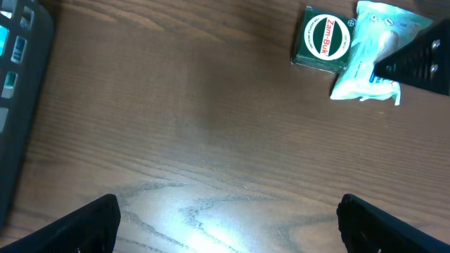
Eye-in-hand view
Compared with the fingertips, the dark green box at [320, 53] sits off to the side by 110 mm right.
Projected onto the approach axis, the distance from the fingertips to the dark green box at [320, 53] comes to 206 mm.
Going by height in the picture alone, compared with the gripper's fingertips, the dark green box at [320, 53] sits higher.
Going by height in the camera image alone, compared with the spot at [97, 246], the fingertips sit higher.
